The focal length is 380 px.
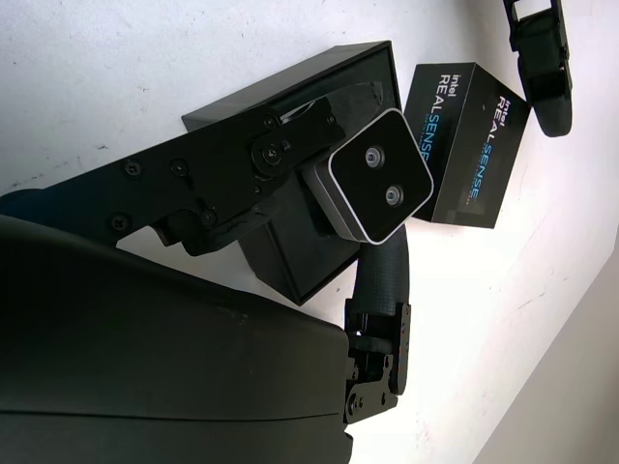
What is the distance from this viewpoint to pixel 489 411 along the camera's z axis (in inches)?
19.49

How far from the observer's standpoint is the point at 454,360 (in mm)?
384

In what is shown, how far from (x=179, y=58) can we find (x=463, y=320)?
13.31 inches

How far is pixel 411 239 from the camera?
274 millimetres

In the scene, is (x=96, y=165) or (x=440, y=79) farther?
(x=440, y=79)

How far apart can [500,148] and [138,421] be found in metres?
0.271

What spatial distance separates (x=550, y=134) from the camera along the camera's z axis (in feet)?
0.973

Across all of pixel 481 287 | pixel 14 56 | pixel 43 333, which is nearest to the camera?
pixel 43 333

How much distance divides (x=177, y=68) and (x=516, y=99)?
0.736 ft

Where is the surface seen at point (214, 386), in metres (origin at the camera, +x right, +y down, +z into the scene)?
(-0.018, 0.027, 0.066)

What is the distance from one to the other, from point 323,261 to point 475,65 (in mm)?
149

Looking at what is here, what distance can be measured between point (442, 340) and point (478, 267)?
0.077 meters

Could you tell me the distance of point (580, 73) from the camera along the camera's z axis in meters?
0.425

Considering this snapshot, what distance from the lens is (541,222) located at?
0.440 meters

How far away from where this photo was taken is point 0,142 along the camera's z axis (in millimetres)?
118

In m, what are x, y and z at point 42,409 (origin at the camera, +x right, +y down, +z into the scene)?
(-0.034, 0.022, 0.046)

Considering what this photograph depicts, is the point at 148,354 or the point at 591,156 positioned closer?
the point at 148,354

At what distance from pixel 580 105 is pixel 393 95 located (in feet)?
1.310

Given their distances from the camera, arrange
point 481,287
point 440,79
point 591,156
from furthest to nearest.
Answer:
point 591,156 → point 481,287 → point 440,79

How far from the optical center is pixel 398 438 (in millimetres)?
346

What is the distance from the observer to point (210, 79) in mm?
155

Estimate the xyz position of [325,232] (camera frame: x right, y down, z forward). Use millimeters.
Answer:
(3, 0, 158)

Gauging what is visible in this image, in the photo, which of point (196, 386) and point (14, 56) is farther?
point (14, 56)
